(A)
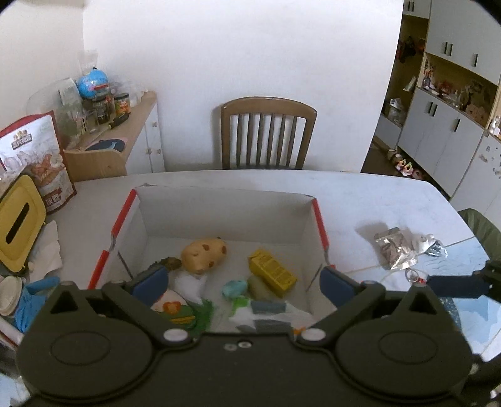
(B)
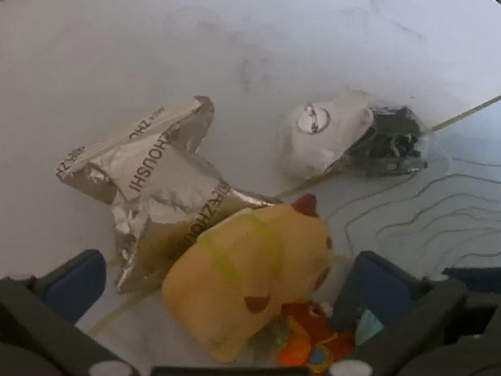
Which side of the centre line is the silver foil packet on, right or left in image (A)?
right
